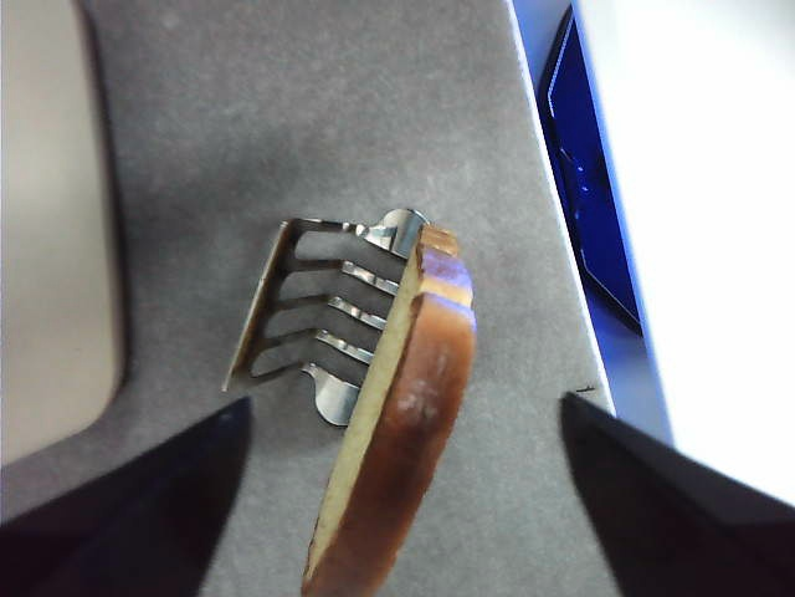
1. Robot: what's my move to the slice at (413,391) in my own frame, on all axes?
right by 0.001 meters, then up by 0.015 meters, then back by 0.016 meters
